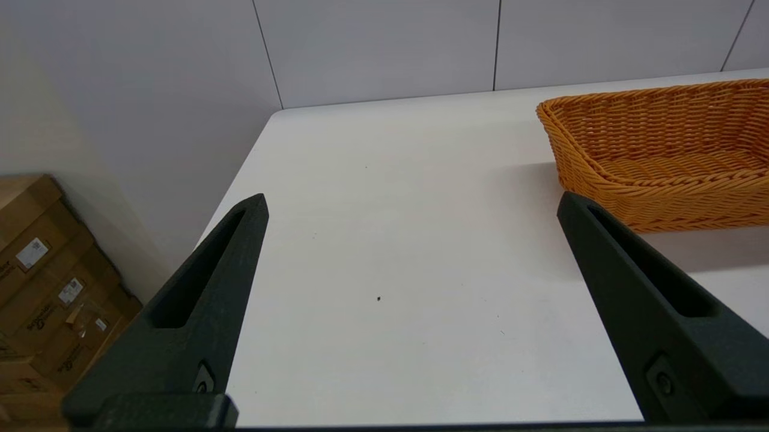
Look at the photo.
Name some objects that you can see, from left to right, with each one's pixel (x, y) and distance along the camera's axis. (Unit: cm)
- brown cardboard box: [22, 306], 78.4 cm
- brown cardboard box: [23, 199], 78.5 cm
- brown cardboard box: [33, 405], 90.0 cm
- brown cardboard box: [43, 239], 82.6 cm
- brown cardboard box: [57, 368], 85.7 cm
- brown cardboard box: [92, 281], 95.2 cm
- brown wicker basket: [694, 156], 48.1 cm

